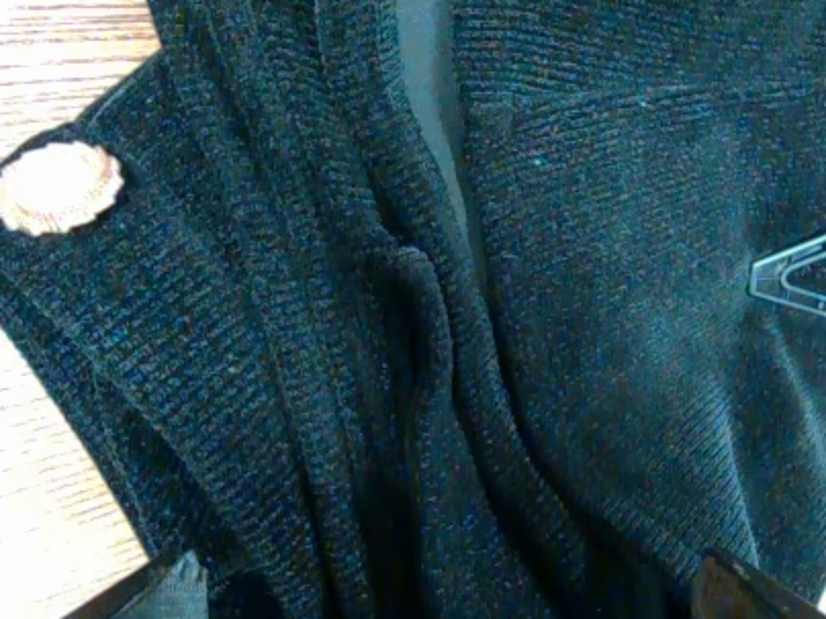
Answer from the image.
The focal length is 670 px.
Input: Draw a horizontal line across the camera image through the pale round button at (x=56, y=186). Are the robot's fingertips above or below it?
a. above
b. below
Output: b.
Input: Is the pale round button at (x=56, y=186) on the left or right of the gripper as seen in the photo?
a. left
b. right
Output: a.
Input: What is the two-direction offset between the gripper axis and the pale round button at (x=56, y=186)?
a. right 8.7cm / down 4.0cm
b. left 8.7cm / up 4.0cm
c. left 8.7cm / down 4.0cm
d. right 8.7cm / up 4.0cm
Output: b.
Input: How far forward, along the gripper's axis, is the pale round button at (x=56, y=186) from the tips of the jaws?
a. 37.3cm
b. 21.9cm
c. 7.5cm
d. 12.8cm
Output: c.
